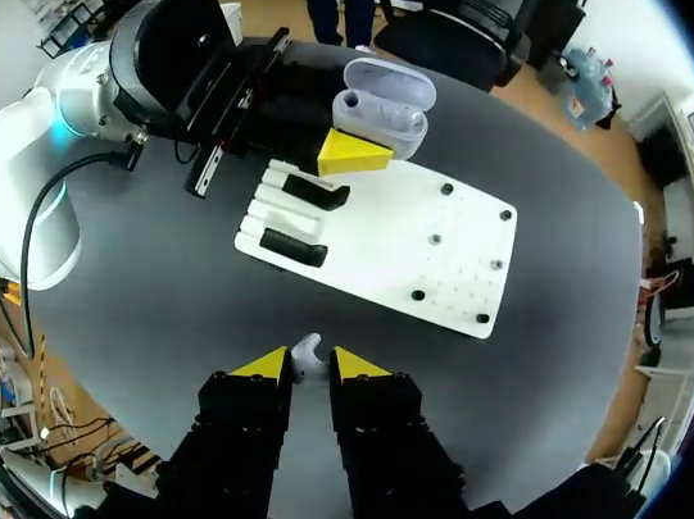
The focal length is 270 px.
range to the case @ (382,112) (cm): 11.9
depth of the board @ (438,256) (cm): 27.5
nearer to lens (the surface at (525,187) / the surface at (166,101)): surface at (166,101)
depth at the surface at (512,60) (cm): 72.8
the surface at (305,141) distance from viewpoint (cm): 13.1
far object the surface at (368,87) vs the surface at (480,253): surface at (480,253)
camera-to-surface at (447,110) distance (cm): 31.1
